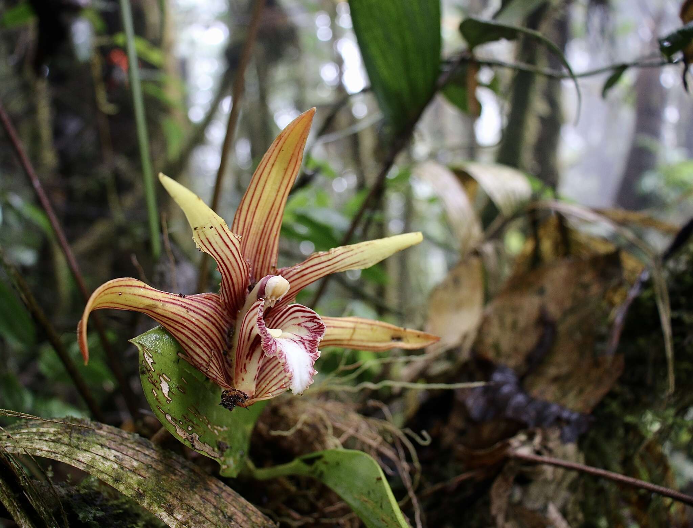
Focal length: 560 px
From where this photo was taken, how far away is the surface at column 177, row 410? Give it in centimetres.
15.9 centimeters
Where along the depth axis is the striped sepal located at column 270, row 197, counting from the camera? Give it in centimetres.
17.9 centimeters
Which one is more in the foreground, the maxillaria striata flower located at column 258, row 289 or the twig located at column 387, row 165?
the maxillaria striata flower
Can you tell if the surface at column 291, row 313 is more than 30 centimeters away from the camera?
no
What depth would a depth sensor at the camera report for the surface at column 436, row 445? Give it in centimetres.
26.9 centimeters
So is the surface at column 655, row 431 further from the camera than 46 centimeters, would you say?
no
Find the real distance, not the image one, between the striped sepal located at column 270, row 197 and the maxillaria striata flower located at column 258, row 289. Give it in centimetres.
3.0 centimeters
